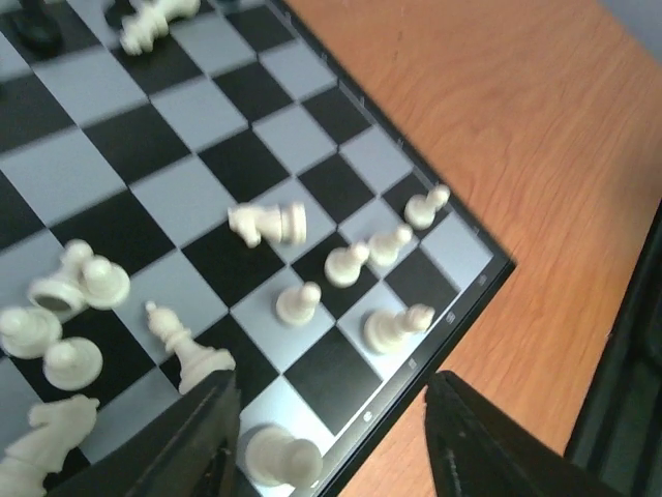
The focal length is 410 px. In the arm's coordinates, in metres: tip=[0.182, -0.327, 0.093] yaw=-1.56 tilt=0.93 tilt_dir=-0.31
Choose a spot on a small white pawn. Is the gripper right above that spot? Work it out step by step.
Small white pawn: pixel (72, 361)
Where the gripper would land: (268, 411)
Error right in the picture ≈ -0.065 m
Error up in the picture ≈ 0.013 m
Picture right, in the arm's axes = (cos(yaw), sin(yaw)) = (cos(-1.56), sin(-1.56)) = (0.011, -1.000)
Picture up, in the arm's axes = (-sin(yaw), cos(yaw)) = (1.000, 0.011)
Move = error right · picture right + error up · picture up = -0.065 · (0.011, -1.000) + 0.013 · (1.000, 0.011) = (0.012, 0.065) m
New position = tip + move = (0.182, -0.327) + (0.012, 0.065) = (0.194, -0.262) m
Distance to move = √(0.012² + 0.065²) = 0.066 m
Lined up (within 0.02 m)? 0.066 ≥ 0.02, so no
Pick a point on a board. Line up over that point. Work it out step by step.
Board: pixel (129, 154)
Where the gripper would land: (268, 411)
Error right in the picture ≈ -0.065 m
Error up in the picture ≈ 0.097 m
Picture right, in the arm's axes = (cos(yaw), sin(yaw)) = (cos(-1.56), sin(-1.56)) = (0.011, -1.000)
Picture up, in the arm's axes = (-sin(yaw), cos(yaw)) = (1.000, 0.011)
Move = error right · picture right + error up · picture up = -0.065 · (0.011, -1.000) + 0.097 · (1.000, 0.011) = (0.096, 0.066) m
New position = tip + move = (0.182, -0.327) + (0.096, 0.066) = (0.278, -0.261) m
Distance to move = √(0.096² + 0.066²) = 0.116 m
Lined up to begin with (within 0.02 m)? 0.116 ≥ 0.02, so no
